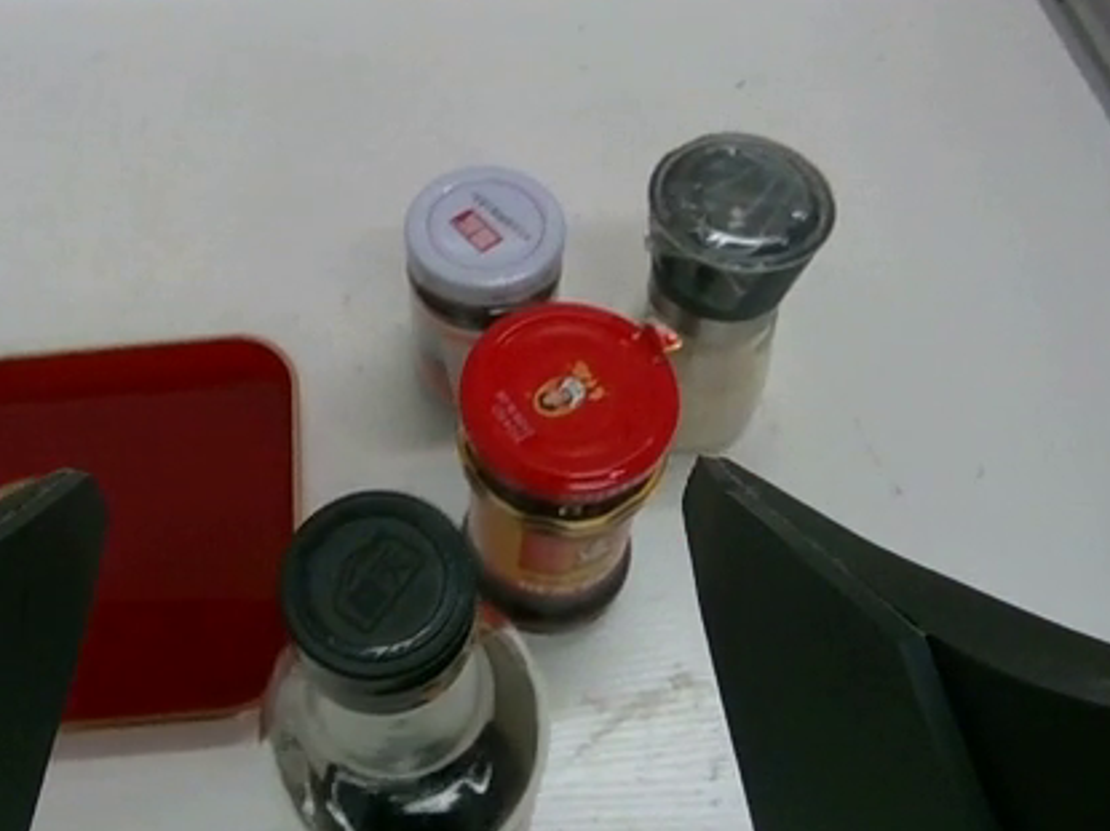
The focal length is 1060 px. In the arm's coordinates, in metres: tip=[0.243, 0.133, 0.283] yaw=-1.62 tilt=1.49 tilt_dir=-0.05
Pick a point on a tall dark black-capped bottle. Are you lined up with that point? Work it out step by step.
Tall dark black-capped bottle: pixel (405, 706)
Where the gripper would land if lowered straight down: (400, 547)
Offset right in the picture ≈ -0.001 m
Offset up in the picture ≈ -0.019 m
Picture right, in the arm's axes = (cos(yaw), sin(yaw)) = (cos(-1.62), sin(-1.62)) = (-0.049, -0.999)
Picture up, in the arm's axes = (-sin(yaw), cos(yaw)) = (0.999, -0.049)
Move = offset right × picture right + offset up × picture up = -0.001 × (-0.049, -0.999) + (-0.019) × (0.999, -0.049) = (-0.019, 0.002) m
New position = tip + move = (0.243, 0.133) + (-0.019, 0.002) = (0.224, 0.135) m
Distance to move = √((-0.019)² + 0.002²) = 0.019 m
Lined up (within 0.02 m)? 0.019 < 0.02, so yes
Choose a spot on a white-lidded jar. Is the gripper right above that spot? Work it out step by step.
White-lidded jar: pixel (488, 231)
Where the gripper would land if lowered straight down: (400, 547)
Offset right in the picture ≈ 0.020 m
Offset up in the picture ≈ 0.198 m
Picture right, in the arm's axes = (cos(yaw), sin(yaw)) = (cos(-1.62), sin(-1.62)) = (-0.049, -0.999)
Picture up, in the arm's axes = (-sin(yaw), cos(yaw)) = (0.999, -0.049)
Move = offset right × picture right + offset up × picture up = 0.020 × (-0.049, -0.999) + 0.198 × (0.999, -0.049) = (0.197, -0.030) m
New position = tip + move = (0.243, 0.133) + (0.197, -0.030) = (0.440, 0.103) m
Distance to move = √(0.197² + (-0.030)²) = 0.199 m
Lined up (within 0.02 m)? 0.199 ≥ 0.02, so no
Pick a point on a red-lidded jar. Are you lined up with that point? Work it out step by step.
Red-lidded jar: pixel (571, 404)
Where the gripper would land if lowered straight down: (400, 547)
Offset right in the picture ≈ 0.040 m
Offset up in the picture ≈ 0.095 m
Picture right, in the arm's axes = (cos(yaw), sin(yaw)) = (cos(-1.62), sin(-1.62)) = (-0.049, -0.999)
Picture up, in the arm's axes = (-sin(yaw), cos(yaw)) = (0.999, -0.049)
Move = offset right × picture right + offset up × picture up = 0.040 × (-0.049, -0.999) + 0.095 × (0.999, -0.049) = (0.093, -0.045) m
New position = tip + move = (0.243, 0.133) + (0.093, -0.045) = (0.336, 0.088) m
Distance to move = √(0.093² + (-0.045)²) = 0.103 m
Lined up (within 0.02 m)? 0.103 ≥ 0.02, so no
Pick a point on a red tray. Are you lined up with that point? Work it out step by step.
Red tray: pixel (180, 426)
Where the gripper would land if lowered straight down: (400, 547)
Offset right in the picture ≈ -0.118 m
Offset up in the picture ≈ 0.173 m
Picture right, in the arm's axes = (cos(yaw), sin(yaw)) = (cos(-1.62), sin(-1.62)) = (-0.049, -0.999)
Picture up, in the arm's axes = (-sin(yaw), cos(yaw)) = (0.999, -0.049)
Move = offset right × picture right + offset up × picture up = -0.118 × (-0.049, -0.999) + 0.173 × (0.999, -0.049) = (0.179, 0.109) m
New position = tip + move = (0.243, 0.133) + (0.179, 0.109) = (0.422, 0.242) m
Distance to move = √(0.179² + 0.109²) = 0.210 m
Lined up (within 0.02 m)? 0.210 ≥ 0.02, so no
